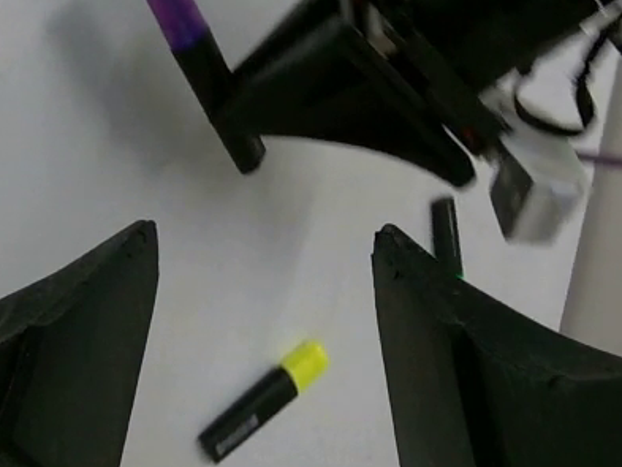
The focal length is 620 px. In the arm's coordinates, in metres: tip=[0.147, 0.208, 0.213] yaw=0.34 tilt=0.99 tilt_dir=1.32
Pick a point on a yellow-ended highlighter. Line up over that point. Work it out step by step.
Yellow-ended highlighter: at (303, 366)
Where the gripper would land: (5, 160)
Gap right in the image: about 0.187 m
Gap up in the image: about -0.156 m
Image right, in the arm's axes = (cos(yaw), sin(yaw)) = (cos(0.34), sin(0.34)) = (0.943, 0.333)
Image up, in the arm's axes = (-sin(yaw), cos(yaw)) = (-0.333, 0.943)
Move = gap right * image right + gap up * image up = 0.187 * (0.943, 0.333) + (-0.156) * (-0.333, 0.943) = (0.228, -0.085) m
New position = tip + move = (0.147, 0.208) + (0.228, -0.085) = (0.375, 0.123) m
Distance to move = sqrt(0.228^2 + (-0.085)^2) = 0.243 m
Lined up before the move (within 0.02 m)? 0.243 >= 0.02, so no
